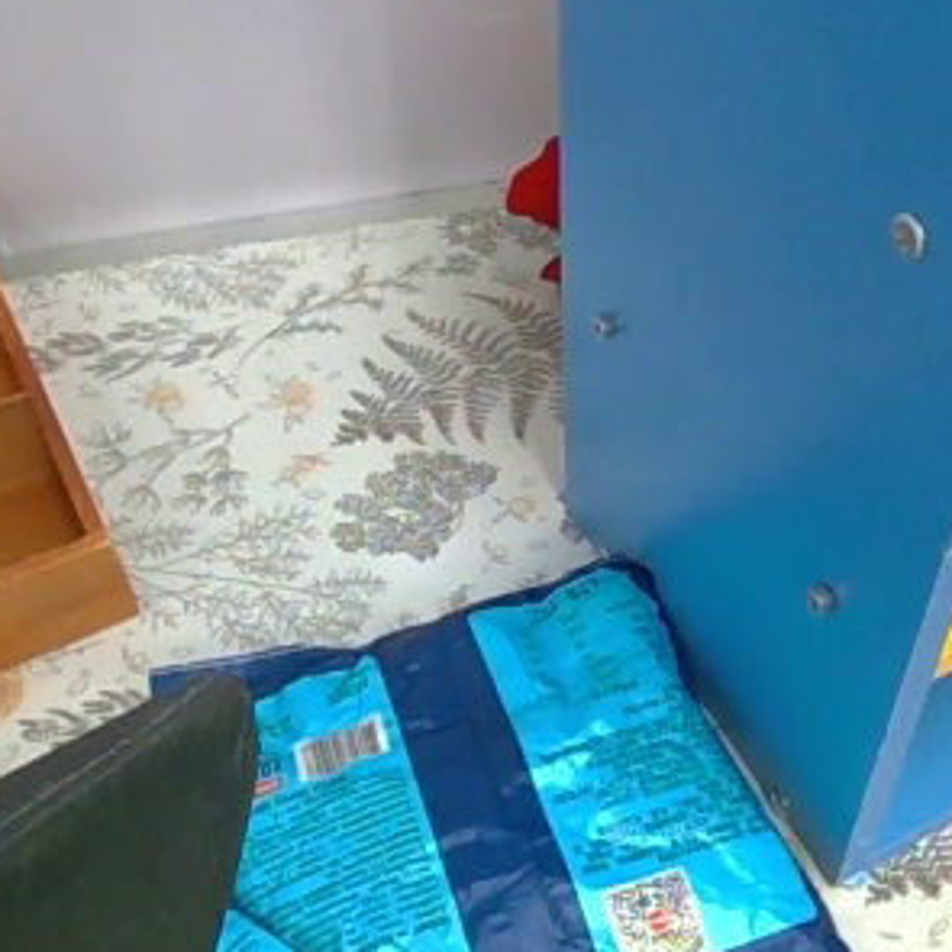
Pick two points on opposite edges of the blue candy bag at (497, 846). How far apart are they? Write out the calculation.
Physical size: about 15.8 cm
Edges: (274, 931), (730, 759)
Size in pixels = sqrt((730 - 274)^2 + (931 - 759)^2) = 487 px
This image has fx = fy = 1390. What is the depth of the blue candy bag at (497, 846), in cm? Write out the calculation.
Depth = focal length * physical size / size in pixels = 1390 * 15.8 / 487 = 45.1 cm
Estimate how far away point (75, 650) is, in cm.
53.4
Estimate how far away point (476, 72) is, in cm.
69.0
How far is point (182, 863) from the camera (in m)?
0.125
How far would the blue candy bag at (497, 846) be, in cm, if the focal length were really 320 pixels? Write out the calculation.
Depth = focal length * physical size / size in pixels = 320 * 15.8 / 487 = 10.4 cm
